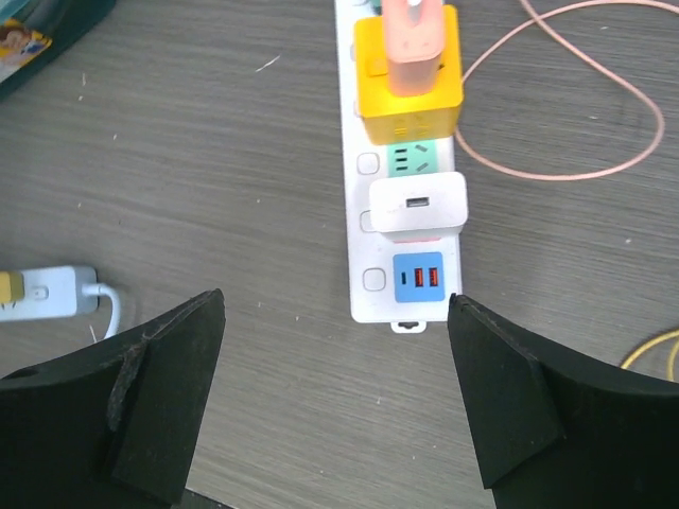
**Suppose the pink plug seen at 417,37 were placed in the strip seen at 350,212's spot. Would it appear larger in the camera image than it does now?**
no

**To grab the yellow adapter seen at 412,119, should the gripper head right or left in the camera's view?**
right

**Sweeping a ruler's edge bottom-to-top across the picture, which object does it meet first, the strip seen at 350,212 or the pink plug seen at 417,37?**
the strip

